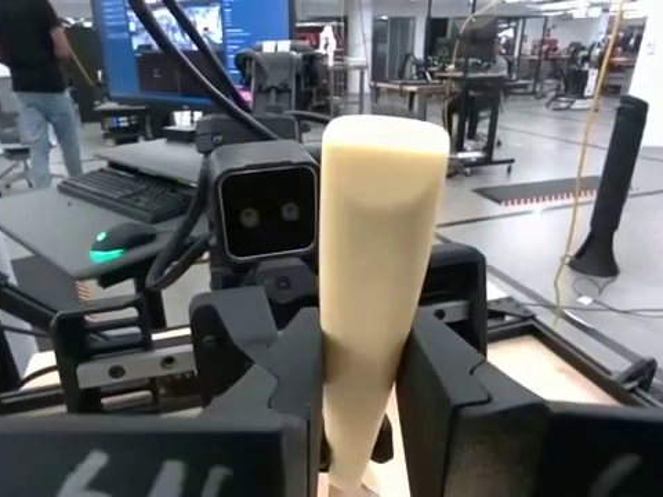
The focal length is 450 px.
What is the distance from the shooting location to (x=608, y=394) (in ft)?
1.91

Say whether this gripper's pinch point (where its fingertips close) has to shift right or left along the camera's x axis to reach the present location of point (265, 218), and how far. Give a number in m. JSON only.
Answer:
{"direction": "left", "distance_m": 0.034}

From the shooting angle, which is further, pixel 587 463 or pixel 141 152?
pixel 141 152

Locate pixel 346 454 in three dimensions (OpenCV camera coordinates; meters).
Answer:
(0.004, 0.054, 0.117)

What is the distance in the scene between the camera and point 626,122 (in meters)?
2.46

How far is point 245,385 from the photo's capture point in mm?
67

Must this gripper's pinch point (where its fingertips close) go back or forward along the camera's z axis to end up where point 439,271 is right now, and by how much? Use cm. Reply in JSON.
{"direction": "forward", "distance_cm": 9.9}

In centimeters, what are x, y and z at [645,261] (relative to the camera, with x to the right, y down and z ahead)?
(200.5, 8.4, 296.2)

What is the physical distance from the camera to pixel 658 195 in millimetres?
4158

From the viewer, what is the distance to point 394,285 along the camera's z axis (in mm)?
85

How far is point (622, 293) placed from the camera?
260.5 cm

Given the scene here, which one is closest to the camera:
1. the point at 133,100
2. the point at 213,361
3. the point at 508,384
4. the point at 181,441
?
the point at 181,441

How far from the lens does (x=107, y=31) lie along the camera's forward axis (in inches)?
47.27

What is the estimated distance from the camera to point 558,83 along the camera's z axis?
582.6 centimetres

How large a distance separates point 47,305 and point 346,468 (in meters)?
0.44

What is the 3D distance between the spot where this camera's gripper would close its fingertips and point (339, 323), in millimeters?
19

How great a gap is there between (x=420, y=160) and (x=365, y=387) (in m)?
0.05

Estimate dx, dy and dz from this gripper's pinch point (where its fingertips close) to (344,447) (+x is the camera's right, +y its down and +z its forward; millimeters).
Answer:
(-1, 32, 6)

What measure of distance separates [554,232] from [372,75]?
2.74m

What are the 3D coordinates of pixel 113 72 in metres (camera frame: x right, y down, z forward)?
(-0.622, -0.504, 1.241)

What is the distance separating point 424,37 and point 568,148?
2025 millimetres

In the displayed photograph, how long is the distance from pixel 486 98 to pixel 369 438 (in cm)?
505.9

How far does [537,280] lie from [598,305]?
349mm

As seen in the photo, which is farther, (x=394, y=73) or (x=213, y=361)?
(x=394, y=73)

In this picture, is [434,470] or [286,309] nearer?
[434,470]

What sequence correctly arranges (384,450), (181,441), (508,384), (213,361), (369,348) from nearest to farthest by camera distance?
(181,441) < (508,384) < (369,348) < (384,450) < (213,361)

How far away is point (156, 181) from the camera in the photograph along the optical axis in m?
1.11
